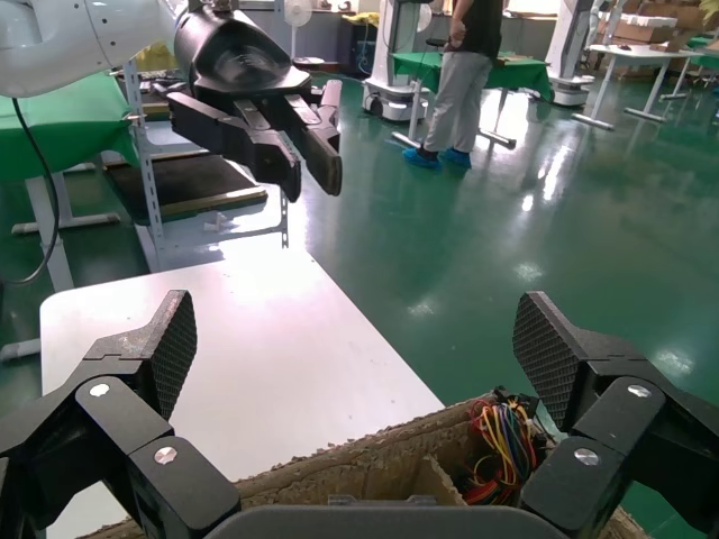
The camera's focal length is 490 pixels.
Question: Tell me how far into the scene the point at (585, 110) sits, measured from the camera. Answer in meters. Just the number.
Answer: 5.55

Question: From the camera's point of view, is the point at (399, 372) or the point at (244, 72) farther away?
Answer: point at (399, 372)

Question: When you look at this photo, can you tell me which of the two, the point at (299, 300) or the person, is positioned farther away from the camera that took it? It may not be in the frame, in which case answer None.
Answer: person

